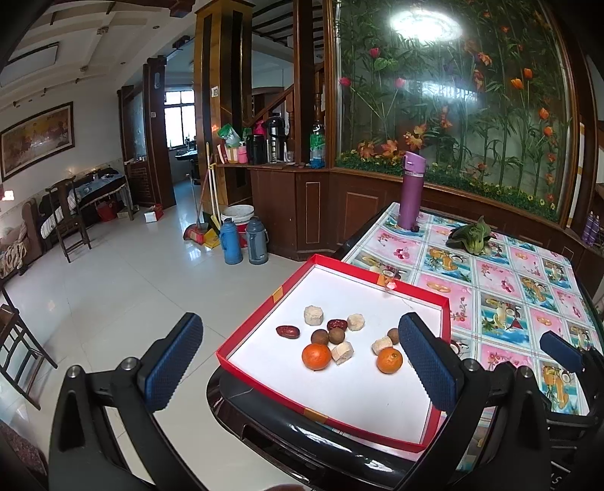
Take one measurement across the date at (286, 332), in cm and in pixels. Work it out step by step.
True size ≈ 3.0 cm
Endpoints: (276, 332), (299, 332)
Size in pixels = 299 − 276 = 23 px
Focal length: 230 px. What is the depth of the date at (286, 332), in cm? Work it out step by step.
Depth = focal length × true size / size in pixels = 230 × 3.0 / 23 = 30.0 cm
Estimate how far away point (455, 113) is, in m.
0.993
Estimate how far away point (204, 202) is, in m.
2.194
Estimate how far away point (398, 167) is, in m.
1.337
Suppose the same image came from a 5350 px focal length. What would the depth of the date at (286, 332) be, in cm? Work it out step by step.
Depth = focal length × true size / size in pixels = 5350 × 3.0 / 23 = 697.8 cm
